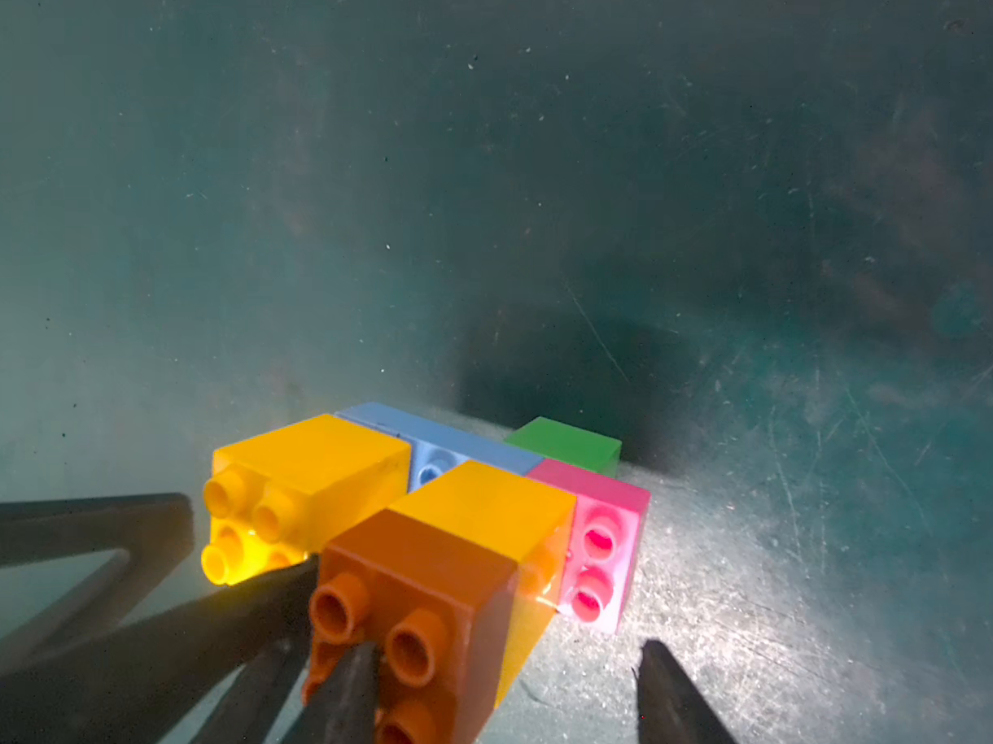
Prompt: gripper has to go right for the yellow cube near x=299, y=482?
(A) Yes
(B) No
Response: B

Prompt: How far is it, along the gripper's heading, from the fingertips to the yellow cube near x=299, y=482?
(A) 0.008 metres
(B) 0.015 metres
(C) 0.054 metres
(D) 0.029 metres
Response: D

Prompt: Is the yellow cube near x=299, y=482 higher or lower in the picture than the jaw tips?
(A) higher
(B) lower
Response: A

